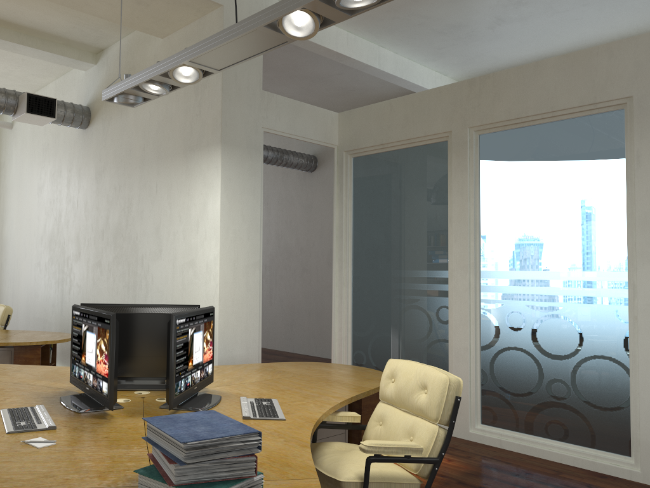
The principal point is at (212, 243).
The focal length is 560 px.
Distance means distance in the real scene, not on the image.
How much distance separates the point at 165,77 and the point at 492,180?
3.27 m

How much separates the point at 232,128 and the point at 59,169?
12.3 ft

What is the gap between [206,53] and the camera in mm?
3545

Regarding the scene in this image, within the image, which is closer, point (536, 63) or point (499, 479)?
point (499, 479)

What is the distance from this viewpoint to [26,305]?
30.0ft

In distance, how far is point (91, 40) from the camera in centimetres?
719

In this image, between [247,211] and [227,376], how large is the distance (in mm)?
1961

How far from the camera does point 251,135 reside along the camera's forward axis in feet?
18.8

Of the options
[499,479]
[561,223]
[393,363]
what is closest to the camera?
[393,363]

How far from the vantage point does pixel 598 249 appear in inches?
180

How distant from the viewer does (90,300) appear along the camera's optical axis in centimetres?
744

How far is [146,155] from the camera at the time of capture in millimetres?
6520

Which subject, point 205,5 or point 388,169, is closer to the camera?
point 205,5

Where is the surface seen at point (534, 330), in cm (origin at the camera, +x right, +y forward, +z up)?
(281, 492, -76)

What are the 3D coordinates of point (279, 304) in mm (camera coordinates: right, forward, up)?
(1336, 11217, -1195)

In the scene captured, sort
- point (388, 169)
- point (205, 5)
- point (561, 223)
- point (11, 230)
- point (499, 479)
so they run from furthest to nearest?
1. point (11, 230)
2. point (388, 169)
3. point (205, 5)
4. point (561, 223)
5. point (499, 479)

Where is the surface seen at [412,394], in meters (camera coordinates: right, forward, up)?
(1.11, 3.12, -0.84)

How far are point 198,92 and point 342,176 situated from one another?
77.4 inches

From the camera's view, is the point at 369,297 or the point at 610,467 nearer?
the point at 610,467

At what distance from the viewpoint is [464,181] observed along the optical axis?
5.38 meters

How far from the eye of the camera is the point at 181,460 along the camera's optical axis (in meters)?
1.85

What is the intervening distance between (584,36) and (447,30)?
5.56 feet

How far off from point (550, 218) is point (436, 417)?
2.83 metres
